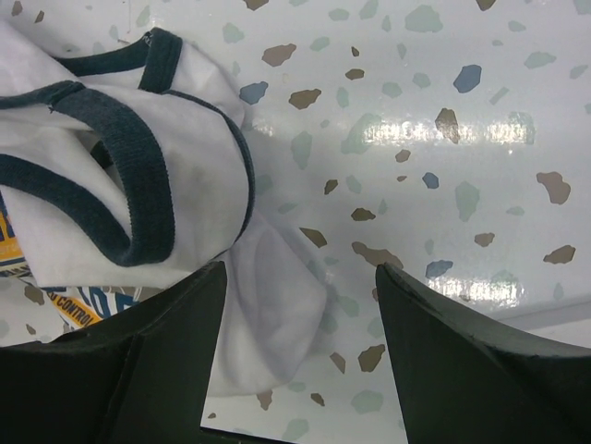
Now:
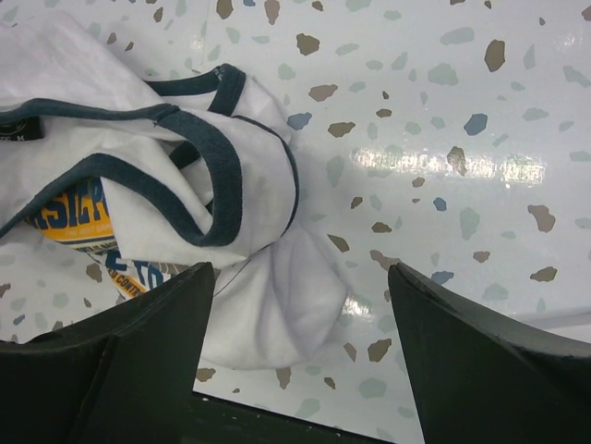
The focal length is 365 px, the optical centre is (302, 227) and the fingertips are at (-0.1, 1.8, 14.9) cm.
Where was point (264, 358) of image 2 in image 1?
[235, 384]
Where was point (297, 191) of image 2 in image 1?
[252, 181]
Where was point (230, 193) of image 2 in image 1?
[151, 195]
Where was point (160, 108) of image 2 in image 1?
[56, 88]
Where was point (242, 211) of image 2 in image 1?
[174, 216]
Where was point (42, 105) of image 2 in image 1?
out of view
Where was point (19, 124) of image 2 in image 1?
out of view
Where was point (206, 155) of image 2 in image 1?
[111, 146]
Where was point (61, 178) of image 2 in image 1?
out of view
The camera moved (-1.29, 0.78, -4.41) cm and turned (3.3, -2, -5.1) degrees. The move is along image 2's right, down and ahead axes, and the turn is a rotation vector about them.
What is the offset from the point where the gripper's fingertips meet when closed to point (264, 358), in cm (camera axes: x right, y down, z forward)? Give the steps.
Same point in image 1: (235, 384)
Lens distortion: small
Corrected for the turn = (235, 384) rotated by (-3.3, 2, 5.1) degrees = (232, 402)
Disparity in y = 402 - 358 = 44 px
Pixels from centre = 402 - 227 = 175 px
Depth = (focal length * move down - pixels from centre * move ahead) / disparity = (365 * 0.78 - 175 * (-4.41)) / 44 = (284.7 - (-771.75)) / 44 = 1056.45 / 44 = 24.0 cm
Right of the camera = (x - centre x) * depth / focal length = (264 - 302) * 24.0 / 365 = -2.5 cm
Down from the camera = (y - centre y) * depth / focal length = (358 - 227) * 24.0 / 365 = 8.6 cm
From the fingertips = (right, down, depth) - fingertips = (-2.5, 8.6, 24.0) - (-0.1, 1.8, 14.9) = (-2.4, 6.8, 9.1) cm
Between the fingers? no
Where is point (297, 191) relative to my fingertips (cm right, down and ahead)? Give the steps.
Same point in image 1: (252, 181)
Lens distortion: small
Corrected for the turn = (252, 181) rotated by (-3.3, 2, 5.1) degrees = (268, 199)
Disparity in x = 268 - 297 = -29 px
Pixels from centre = 268 - 302 = -34 px
Depth = (focal length * move right - pixels from centre * move ahead) / disparity = (365 * (-1.29) - (-34) * (-4.41)) / (-29) = (-470.85 - 149.94) / (-29) = -620.79 / (-29) = 21.4 cm
Right of the camera = (x - centre x) * depth / focal length = (297 - 302) * 21.4 / 365 = -0.3 cm
Down from the camera = (y - centre y) * depth / focal length = (191 - 227) * 21.4 / 365 = -2.1 cm
From the fingertips = (right, down, depth) - fingertips = (-0.3, -2.1, 21.4) - (-0.1, 1.8, 14.9) = (-0.2, -3.9, 6.5) cm
Between the fingers? no
